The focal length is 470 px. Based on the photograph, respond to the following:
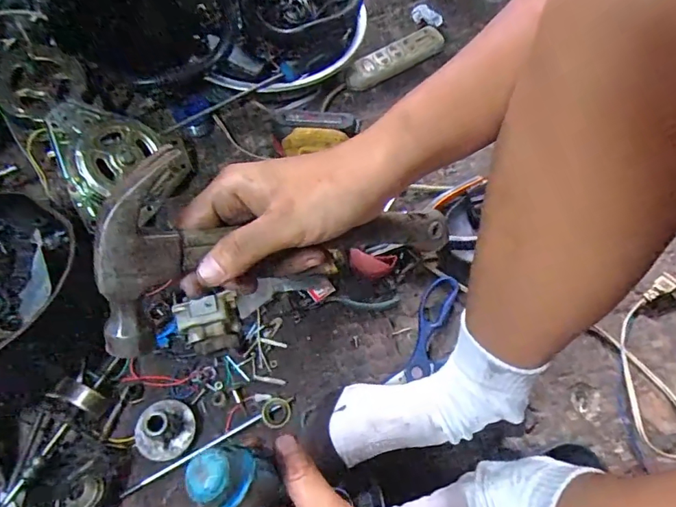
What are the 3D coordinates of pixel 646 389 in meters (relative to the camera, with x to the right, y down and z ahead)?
(0.344, 0.152, 0.524)

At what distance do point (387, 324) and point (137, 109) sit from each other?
0.487m

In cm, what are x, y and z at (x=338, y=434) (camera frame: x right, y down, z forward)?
(0.0, 16.1, 42.0)

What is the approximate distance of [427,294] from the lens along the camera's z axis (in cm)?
56.7

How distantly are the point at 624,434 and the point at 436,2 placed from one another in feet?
2.456

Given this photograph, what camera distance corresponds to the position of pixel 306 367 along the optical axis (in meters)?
0.530

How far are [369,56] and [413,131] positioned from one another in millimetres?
521

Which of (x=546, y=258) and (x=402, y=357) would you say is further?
(x=402, y=357)

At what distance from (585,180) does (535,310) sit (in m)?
0.085

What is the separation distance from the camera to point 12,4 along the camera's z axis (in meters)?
0.616

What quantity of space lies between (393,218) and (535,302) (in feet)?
0.349

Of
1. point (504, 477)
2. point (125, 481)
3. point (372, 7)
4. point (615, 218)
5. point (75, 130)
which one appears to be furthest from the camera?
point (372, 7)

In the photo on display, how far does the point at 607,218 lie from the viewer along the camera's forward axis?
264 millimetres

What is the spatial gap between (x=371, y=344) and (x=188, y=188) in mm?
325

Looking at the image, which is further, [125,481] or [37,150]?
[37,150]

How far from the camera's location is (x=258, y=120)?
0.705 meters

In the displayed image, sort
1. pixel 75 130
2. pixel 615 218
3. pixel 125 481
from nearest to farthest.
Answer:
pixel 615 218 → pixel 125 481 → pixel 75 130

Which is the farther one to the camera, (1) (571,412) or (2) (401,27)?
(2) (401,27)

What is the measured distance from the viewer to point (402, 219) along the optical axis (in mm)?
329

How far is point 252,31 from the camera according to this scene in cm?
64.3

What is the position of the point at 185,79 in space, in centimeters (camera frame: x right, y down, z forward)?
(-20.5, -23.3, 63.1)

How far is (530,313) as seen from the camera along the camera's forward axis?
0.980 ft

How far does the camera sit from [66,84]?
0.606 metres
